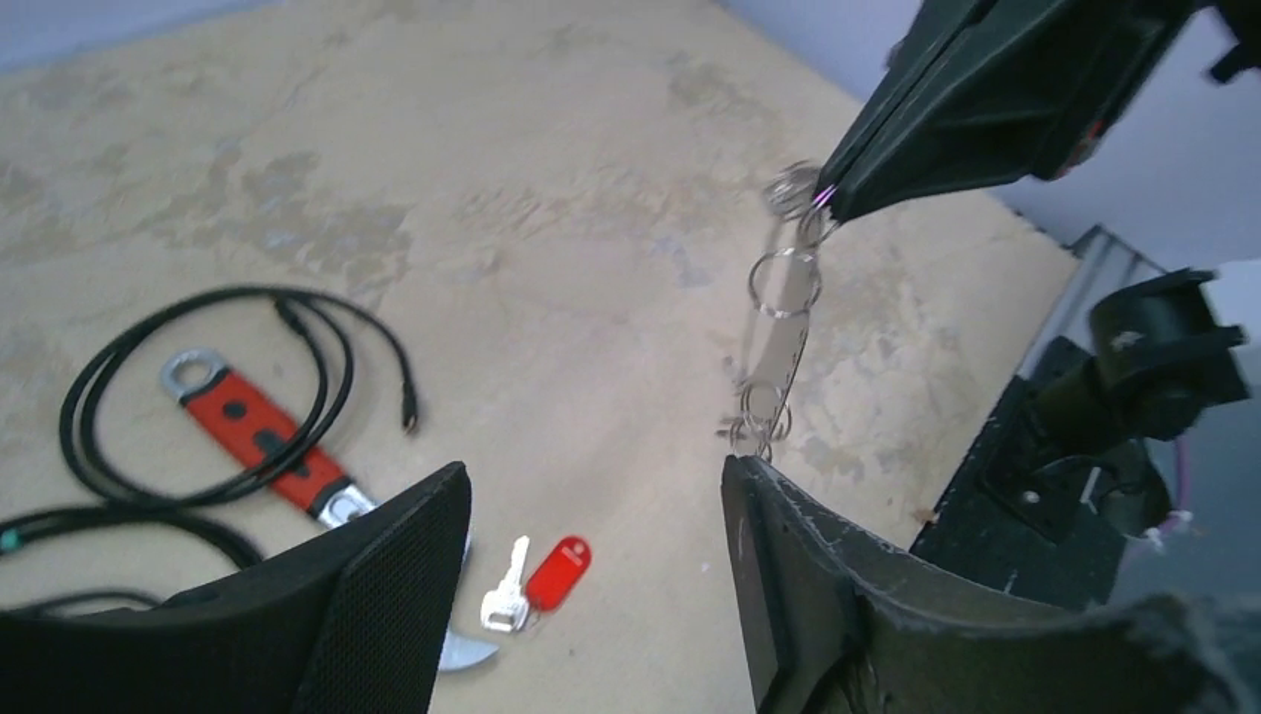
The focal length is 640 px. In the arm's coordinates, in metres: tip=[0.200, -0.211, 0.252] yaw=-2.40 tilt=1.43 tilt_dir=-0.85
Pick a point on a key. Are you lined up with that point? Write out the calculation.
Key: at (506, 606)
Where the gripper would land if lowered vertically: (532, 650)
Gap right in the picture: about -0.017 m
Gap up in the picture: about 0.022 m
Picture right, in the arm's axes = (cos(yaw), sin(yaw)) = (cos(-2.40), sin(-2.40)) = (-0.737, -0.675)
Picture up, in the arm's axes = (-sin(yaw), cos(yaw)) = (0.675, -0.737)
Move = gap right * picture right + gap up * picture up = -0.017 * (-0.737, -0.675) + 0.022 * (0.675, -0.737) = (0.027, -0.005) m
Goal = tip + move = (0.200, -0.211) + (0.027, -0.005) = (0.227, -0.216) m
Length of the move = sqrt(0.027^2 + (-0.005)^2) = 0.027 m
Lined up (within 0.02 m)? 0.027 >= 0.02, so no
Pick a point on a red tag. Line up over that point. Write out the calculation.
Red tag: at (549, 586)
Where the gripper would land if lowered vertically: (532, 650)
Gap right in the picture: about 0.006 m
Gap up in the picture: about 0.034 m
Picture right, in the arm's axes = (cos(yaw), sin(yaw)) = (cos(-2.40), sin(-2.40)) = (-0.737, -0.675)
Picture up, in the arm's axes = (-sin(yaw), cos(yaw)) = (0.675, -0.737)
Move = gap right * picture right + gap up * picture up = 0.006 * (-0.737, -0.675) + 0.034 * (0.675, -0.737) = (0.019, -0.029) m
Goal = tip + move = (0.200, -0.211) + (0.019, -0.029) = (0.219, -0.240) m
Length of the move = sqrt(0.019^2 + (-0.029)^2) = 0.035 m
Lined up to begin with (within 0.02 m)? 0.035 >= 0.02, so no
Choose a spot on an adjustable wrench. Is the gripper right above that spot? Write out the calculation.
Adjustable wrench: at (252, 427)
Where the gripper would land if lowered vertically: (532, 650)
Gap right in the picture: about -0.170 m
Gap up in the picture: about 0.107 m
Picture right, in the arm's axes = (cos(yaw), sin(yaw)) = (cos(-2.40), sin(-2.40)) = (-0.737, -0.675)
Picture up, in the arm's axes = (-sin(yaw), cos(yaw)) = (0.675, -0.737)
Move = gap right * picture right + gap up * picture up = -0.170 * (-0.737, -0.675) + 0.107 * (0.675, -0.737) = (0.198, 0.036) m
Goal = tip + move = (0.200, -0.211) + (0.198, 0.036) = (0.398, -0.175) m
Length of the move = sqrt(0.198^2 + 0.036^2) = 0.201 m
Lined up (within 0.02 m)? 0.201 >= 0.02, so no
